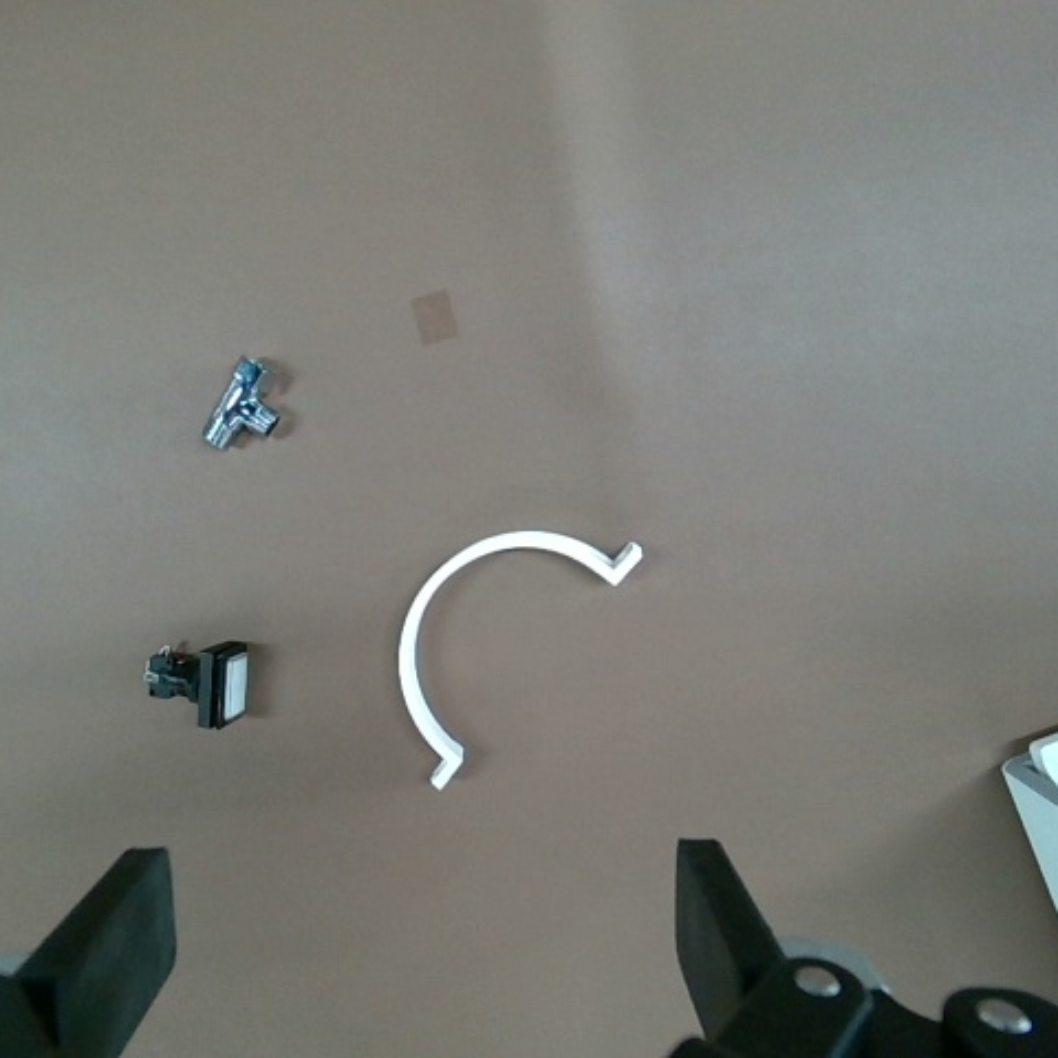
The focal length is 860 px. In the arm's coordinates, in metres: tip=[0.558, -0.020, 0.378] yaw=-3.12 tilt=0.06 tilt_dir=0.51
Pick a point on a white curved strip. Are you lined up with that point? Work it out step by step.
White curved strip: pixel (616, 567)
Going straight down, the gripper lands at: (500, 565)
Error right in the picture: about 0.072 m
Error up in the picture: about -0.001 m
Picture right, in the arm's axes = (cos(yaw), sin(yaw)) = (cos(-3.12), sin(-3.12)) = (-1.000, -0.022)
Picture up, in the arm's axes = (-sin(yaw), cos(yaw)) = (0.022, -1.000)
Move = error right * picture right + error up * picture up = 0.072 * (-1.000, -0.022) + (-0.001) * (0.022, -1.000) = (-0.072, -0.001) m
Goal = tip + move = (0.558, -0.020) + (-0.072, -0.001) = (0.486, -0.021) m
Length of the move = sqrt((-0.072)^2 + (-0.001)^2) = 0.072 m
Lined up (within 0.02 m)? 0.072 >= 0.02, so no
